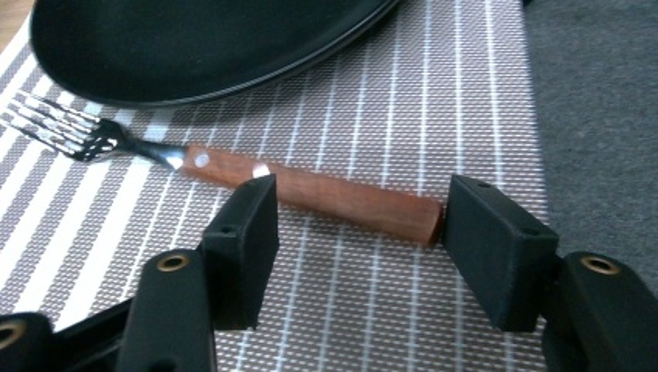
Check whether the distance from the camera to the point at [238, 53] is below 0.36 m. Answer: yes
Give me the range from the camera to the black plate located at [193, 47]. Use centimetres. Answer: 16.5
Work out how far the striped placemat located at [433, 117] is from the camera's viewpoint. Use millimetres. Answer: 129
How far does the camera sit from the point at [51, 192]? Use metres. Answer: 0.153
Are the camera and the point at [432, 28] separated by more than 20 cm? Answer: no
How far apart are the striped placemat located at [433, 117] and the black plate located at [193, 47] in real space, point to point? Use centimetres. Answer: 12.0
